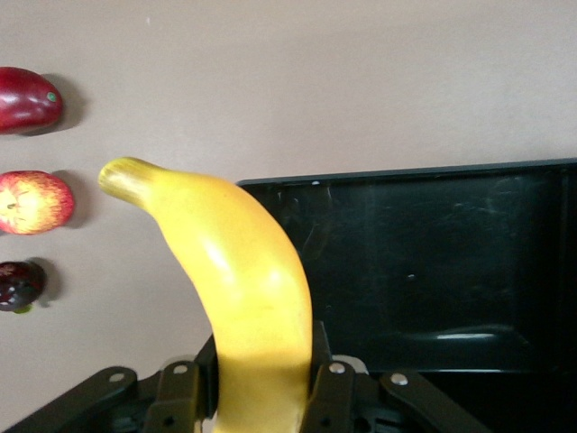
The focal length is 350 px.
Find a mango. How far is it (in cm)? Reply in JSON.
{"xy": [27, 98], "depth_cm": 35.2}
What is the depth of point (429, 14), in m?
0.333
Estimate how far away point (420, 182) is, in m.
0.358
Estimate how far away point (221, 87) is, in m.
0.371
